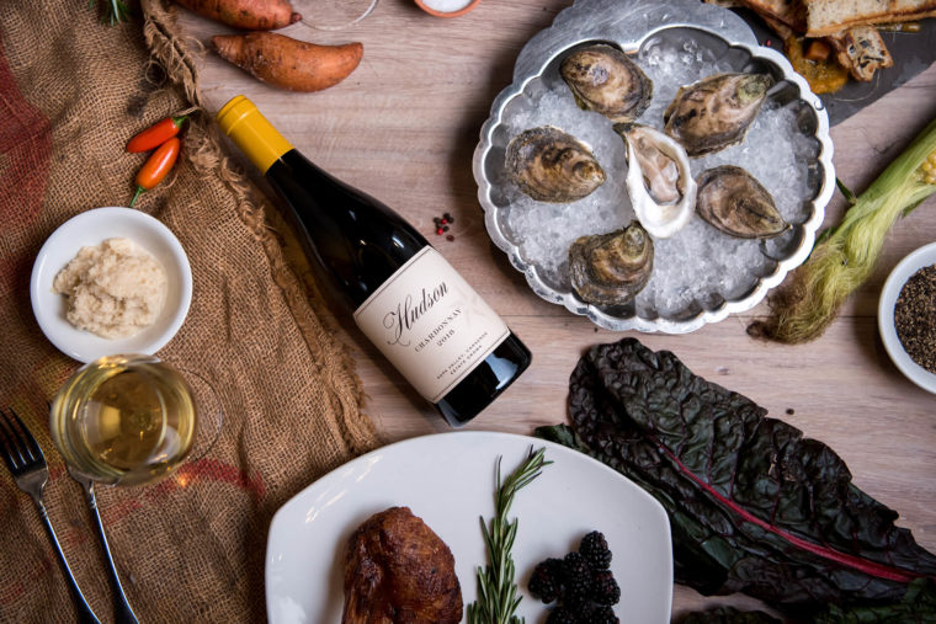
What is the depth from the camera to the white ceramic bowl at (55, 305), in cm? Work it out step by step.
Edge pixels: (30, 285), (192, 285)
True size across the line of sight ≈ 11.4 cm
Size in the image = 192 - 30 = 162 px
Focal length ≈ 1050 px
Distance = focal length × true size / size in the image = 1050 × 11.4 / 162 = 73.9 cm
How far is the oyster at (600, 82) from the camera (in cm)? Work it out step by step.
Edge pixels: (573, 50), (637, 118)
True size across the line of sight ≈ 6.6 cm
Size in the image = √((637 - 573)² + (118 - 50)²) = 93 px
Distance = focal length × true size / size in the image = 1050 × 6.6 / 93 = 74.5 cm
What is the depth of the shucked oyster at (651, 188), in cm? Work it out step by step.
Edge pixels: (631, 122), (666, 238)
True size across the line of sight ≈ 8.7 cm
Size in the image = √((666 - 631)² + (238 - 122)²) = 121 px
Distance = focal length × true size / size in the image = 1050 × 8.7 / 121 = 75.5 cm
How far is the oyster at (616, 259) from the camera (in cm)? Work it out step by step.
Edge pixels: (568, 263), (653, 263)
True size across the line of sight ≈ 6.1 cm
Size in the image = 653 - 568 = 85 px
Distance = focal length × true size / size in the image = 1050 × 6.1 / 85 = 75.4 cm
